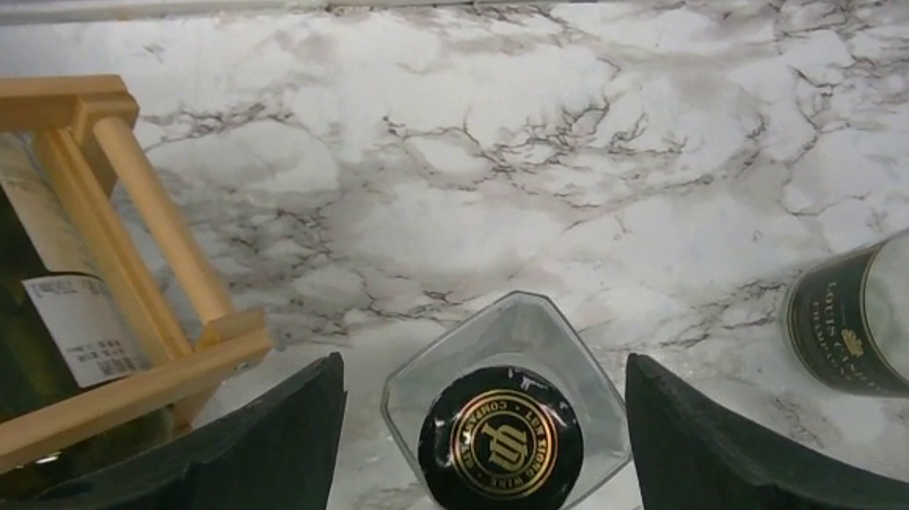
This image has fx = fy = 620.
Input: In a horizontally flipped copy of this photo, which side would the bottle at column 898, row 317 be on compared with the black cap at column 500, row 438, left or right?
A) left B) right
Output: A
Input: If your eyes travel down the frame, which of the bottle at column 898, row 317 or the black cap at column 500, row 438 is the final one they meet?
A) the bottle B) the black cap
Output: B
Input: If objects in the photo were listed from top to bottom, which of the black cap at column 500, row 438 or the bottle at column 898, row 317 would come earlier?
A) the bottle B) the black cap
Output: A
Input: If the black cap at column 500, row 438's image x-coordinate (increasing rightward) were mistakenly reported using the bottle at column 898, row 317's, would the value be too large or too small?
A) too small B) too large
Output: B
